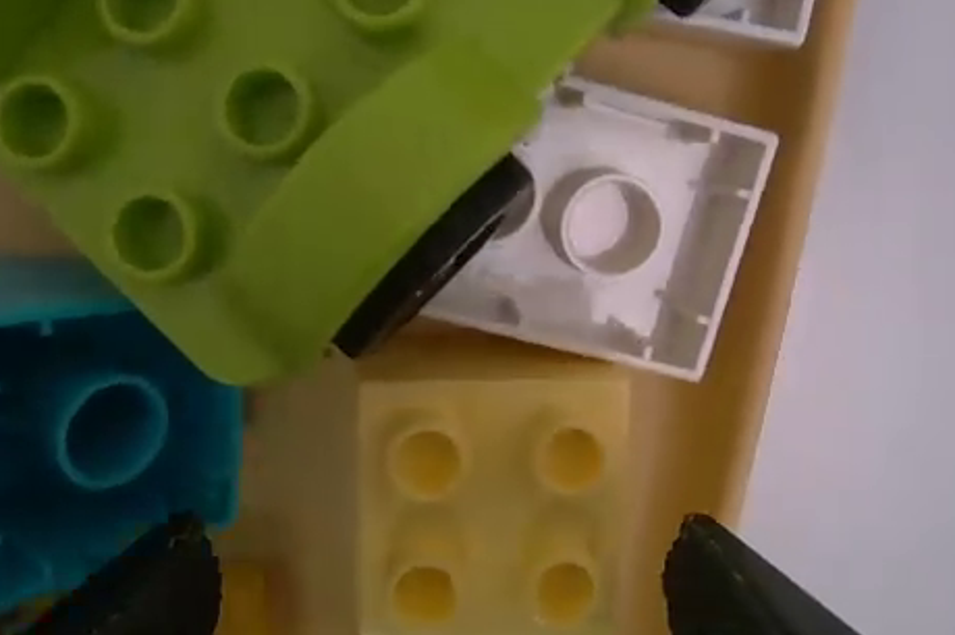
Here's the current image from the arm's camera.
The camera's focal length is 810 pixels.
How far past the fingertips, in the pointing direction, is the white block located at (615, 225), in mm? Approx. 23 millimetres.
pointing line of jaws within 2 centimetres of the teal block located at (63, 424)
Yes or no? no
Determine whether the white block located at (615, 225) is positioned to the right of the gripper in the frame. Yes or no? yes
